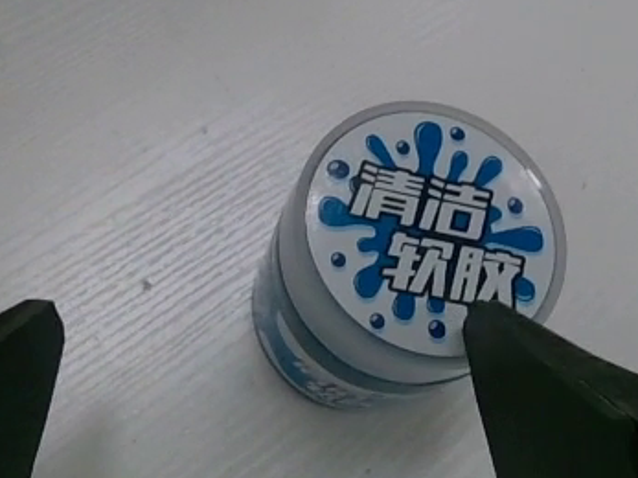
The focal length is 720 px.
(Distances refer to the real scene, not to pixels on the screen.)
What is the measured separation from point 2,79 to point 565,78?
0.20m

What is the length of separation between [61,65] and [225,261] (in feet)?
0.28

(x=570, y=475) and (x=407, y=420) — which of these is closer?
(x=570, y=475)

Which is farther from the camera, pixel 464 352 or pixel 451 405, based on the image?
pixel 451 405

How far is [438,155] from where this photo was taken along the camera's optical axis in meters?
0.16

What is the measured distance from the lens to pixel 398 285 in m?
0.15

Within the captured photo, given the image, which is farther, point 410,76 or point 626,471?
point 410,76

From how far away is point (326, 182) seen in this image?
156mm

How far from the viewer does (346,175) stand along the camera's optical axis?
0.516 feet

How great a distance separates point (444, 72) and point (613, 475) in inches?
7.71

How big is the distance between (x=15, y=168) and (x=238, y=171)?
0.07m

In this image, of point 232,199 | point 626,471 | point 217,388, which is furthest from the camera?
point 232,199

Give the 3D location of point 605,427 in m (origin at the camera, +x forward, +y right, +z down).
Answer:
(0.087, 0.034, 0.022)

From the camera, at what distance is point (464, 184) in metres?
0.16

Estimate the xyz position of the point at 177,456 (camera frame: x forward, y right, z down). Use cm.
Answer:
(19.8, -3.9, 6.0)

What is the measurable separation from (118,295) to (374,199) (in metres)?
0.09

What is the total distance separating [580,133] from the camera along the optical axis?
0.865 ft

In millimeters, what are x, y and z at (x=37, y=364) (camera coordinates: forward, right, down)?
(136, -54, 24)

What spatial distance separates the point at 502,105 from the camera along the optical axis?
0.856 ft

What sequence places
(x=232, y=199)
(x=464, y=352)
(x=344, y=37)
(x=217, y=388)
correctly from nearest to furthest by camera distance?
(x=464, y=352) → (x=217, y=388) → (x=232, y=199) → (x=344, y=37)

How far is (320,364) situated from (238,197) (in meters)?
0.08

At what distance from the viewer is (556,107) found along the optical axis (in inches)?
10.45

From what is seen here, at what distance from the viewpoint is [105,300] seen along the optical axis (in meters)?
0.21
